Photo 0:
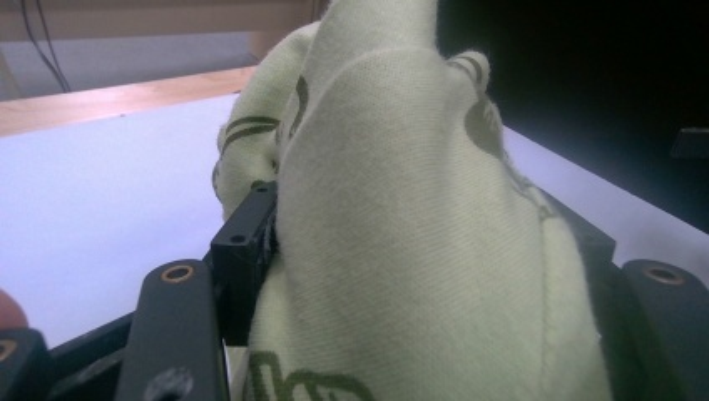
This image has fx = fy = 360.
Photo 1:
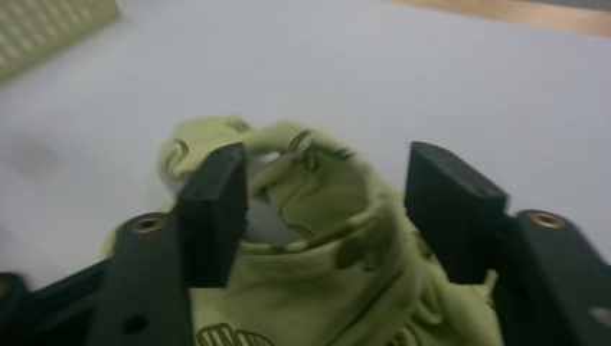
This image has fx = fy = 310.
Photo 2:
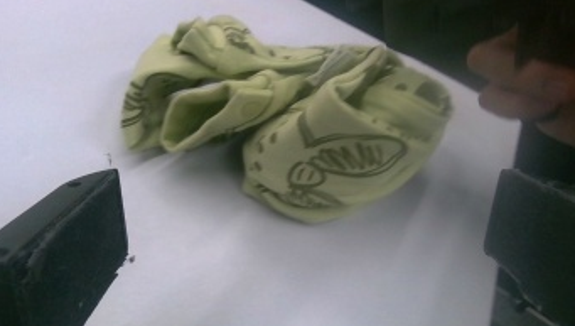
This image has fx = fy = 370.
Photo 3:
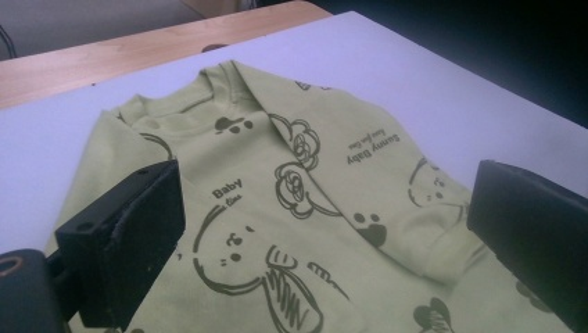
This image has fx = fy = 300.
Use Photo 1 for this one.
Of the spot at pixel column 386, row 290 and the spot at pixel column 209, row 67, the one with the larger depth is the spot at pixel column 209, row 67.
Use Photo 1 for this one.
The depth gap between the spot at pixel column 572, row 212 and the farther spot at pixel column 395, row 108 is 71 mm.
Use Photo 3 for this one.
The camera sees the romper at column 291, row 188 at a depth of 210 mm.
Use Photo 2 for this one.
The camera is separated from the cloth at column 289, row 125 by 181 mm.
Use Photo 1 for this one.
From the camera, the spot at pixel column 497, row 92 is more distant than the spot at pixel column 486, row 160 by 44 mm.
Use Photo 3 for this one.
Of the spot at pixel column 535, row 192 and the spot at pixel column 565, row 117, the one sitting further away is the spot at pixel column 565, row 117.
